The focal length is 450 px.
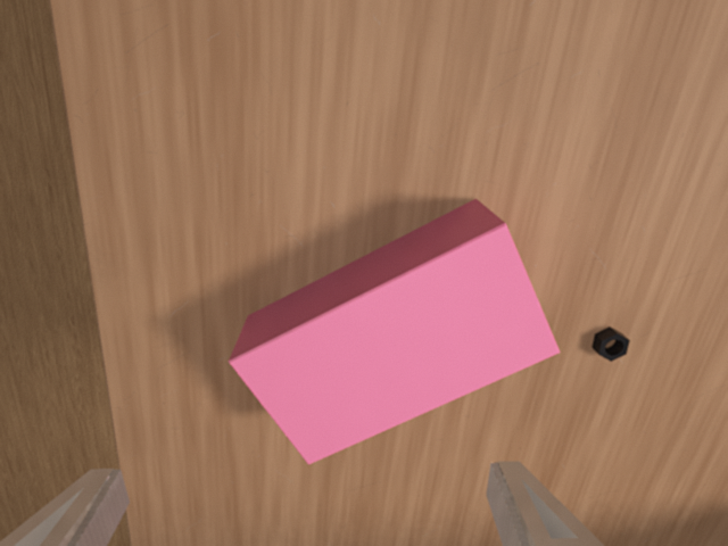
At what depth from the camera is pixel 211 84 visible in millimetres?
201

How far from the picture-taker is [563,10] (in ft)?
0.641

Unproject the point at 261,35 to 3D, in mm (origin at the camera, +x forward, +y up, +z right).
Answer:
(194, 103, -45)

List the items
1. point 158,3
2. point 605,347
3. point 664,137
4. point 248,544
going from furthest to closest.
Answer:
1. point 248,544
2. point 605,347
3. point 664,137
4. point 158,3

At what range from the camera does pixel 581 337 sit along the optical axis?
0.259 meters

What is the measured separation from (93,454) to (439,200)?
155.6cm

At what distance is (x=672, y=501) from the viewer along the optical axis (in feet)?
1.027

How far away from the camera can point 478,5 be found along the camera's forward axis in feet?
0.634

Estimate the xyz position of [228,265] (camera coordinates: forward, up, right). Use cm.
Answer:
(23.4, 0.4, -7.1)

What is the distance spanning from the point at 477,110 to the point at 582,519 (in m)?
0.290

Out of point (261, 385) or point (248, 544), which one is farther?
point (248, 544)

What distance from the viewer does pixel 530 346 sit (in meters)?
0.206

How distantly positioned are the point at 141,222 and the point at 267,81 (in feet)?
0.307

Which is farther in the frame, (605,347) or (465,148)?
(605,347)

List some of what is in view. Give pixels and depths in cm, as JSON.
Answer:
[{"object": "box", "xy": [395, 333], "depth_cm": 20.0}, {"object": "nut", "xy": [613, 349], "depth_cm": 25.9}]

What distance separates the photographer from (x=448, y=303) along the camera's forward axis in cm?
19.5

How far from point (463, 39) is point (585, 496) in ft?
0.982

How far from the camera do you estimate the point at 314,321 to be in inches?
7.73
